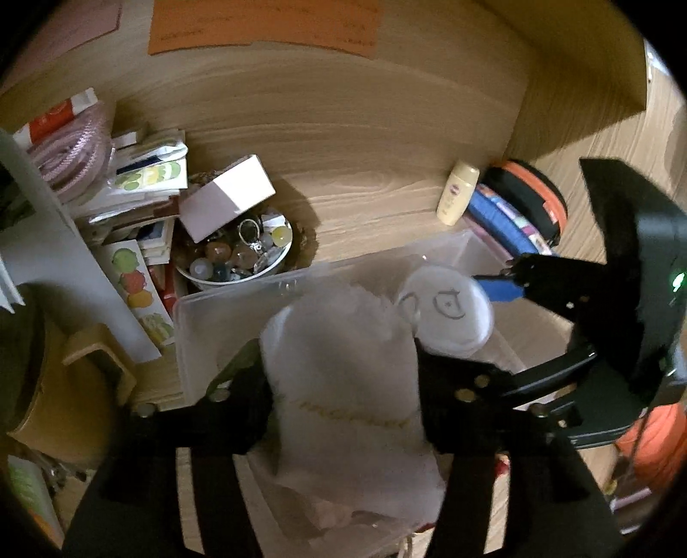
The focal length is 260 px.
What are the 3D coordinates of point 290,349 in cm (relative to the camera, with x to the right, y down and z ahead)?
(-2.0, 2.6, 9.4)

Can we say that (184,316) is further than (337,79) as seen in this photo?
No

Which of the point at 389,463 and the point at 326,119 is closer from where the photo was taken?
the point at 389,463

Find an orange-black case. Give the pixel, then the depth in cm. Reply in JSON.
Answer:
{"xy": [533, 202], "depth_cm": 30.6}

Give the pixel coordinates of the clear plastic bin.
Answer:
(202, 318)

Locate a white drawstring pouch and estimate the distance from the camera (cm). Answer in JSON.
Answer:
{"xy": [344, 369], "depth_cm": 8.8}

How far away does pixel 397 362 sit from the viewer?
0.090m

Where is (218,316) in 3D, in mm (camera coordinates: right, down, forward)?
(-80, 25, 154)

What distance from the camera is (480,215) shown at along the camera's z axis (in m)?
0.349

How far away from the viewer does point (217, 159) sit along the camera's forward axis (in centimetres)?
20.4

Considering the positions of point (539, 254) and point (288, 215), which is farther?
point (288, 215)

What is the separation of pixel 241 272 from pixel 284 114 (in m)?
0.149

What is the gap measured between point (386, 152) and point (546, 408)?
11.88 inches

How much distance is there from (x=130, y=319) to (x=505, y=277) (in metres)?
0.256

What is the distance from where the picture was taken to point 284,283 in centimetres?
16.3

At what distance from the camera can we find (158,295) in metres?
0.149

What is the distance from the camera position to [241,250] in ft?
0.618

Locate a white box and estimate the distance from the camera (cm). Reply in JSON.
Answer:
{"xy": [228, 195], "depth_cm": 16.8}

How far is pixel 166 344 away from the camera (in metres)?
0.180

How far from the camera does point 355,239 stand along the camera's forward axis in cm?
32.2

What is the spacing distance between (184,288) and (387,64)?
0.933 ft
